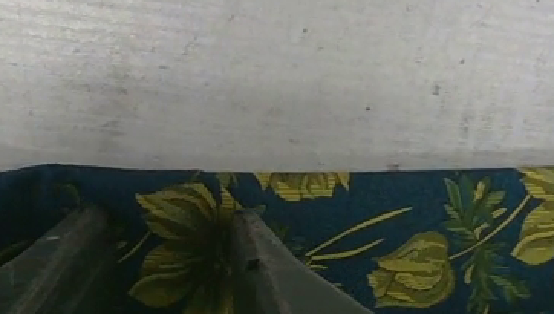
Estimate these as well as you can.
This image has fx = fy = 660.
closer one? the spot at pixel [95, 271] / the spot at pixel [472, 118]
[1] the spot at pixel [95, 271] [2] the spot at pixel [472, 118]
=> [1] the spot at pixel [95, 271]
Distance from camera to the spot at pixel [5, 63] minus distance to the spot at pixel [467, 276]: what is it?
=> -2.2cm
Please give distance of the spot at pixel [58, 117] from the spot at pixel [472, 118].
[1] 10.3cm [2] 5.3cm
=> [1] 10.3cm
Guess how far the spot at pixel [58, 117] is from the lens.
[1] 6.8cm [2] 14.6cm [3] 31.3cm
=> [2] 14.6cm
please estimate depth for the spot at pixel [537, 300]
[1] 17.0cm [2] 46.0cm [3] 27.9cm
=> [1] 17.0cm
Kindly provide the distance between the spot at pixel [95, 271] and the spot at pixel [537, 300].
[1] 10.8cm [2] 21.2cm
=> [1] 10.8cm
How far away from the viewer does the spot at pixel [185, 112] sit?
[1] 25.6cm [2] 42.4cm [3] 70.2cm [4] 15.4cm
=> [4] 15.4cm
